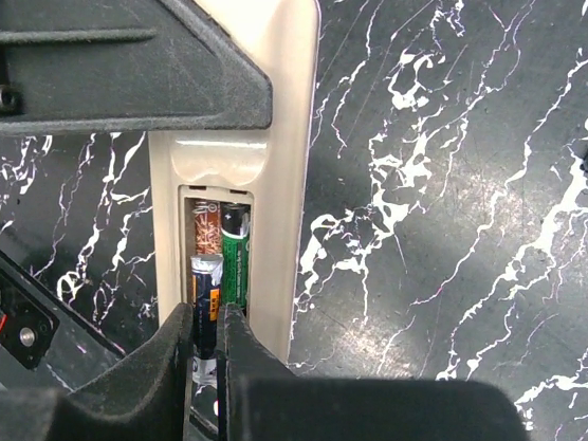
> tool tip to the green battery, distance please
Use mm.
Something like 34 mm.
